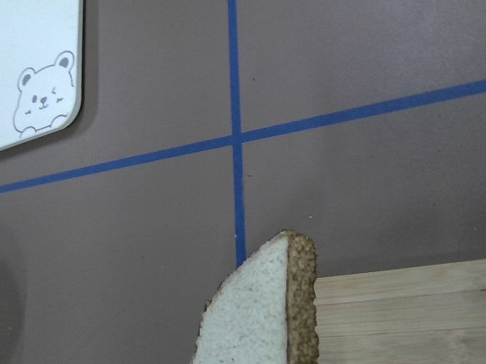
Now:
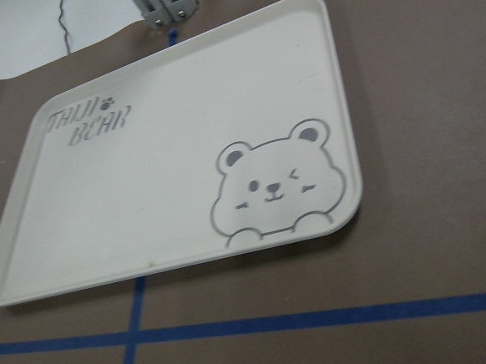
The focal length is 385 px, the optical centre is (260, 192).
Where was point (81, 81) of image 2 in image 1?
hidden
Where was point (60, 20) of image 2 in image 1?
out of view
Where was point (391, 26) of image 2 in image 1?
out of view
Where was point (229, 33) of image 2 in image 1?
out of view
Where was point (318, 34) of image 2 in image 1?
out of view
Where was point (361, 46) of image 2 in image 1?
out of view
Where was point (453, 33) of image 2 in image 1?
out of view
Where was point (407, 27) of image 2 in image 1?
out of view
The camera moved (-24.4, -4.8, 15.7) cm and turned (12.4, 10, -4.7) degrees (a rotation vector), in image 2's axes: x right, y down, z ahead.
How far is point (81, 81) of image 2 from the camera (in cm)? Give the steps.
In image 1: hidden, so can't triangulate
Depth by eye ≈ 46.8 cm
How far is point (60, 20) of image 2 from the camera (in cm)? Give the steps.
In image 1: out of view, so can't triangulate
Depth by eye ≈ 57.3 cm
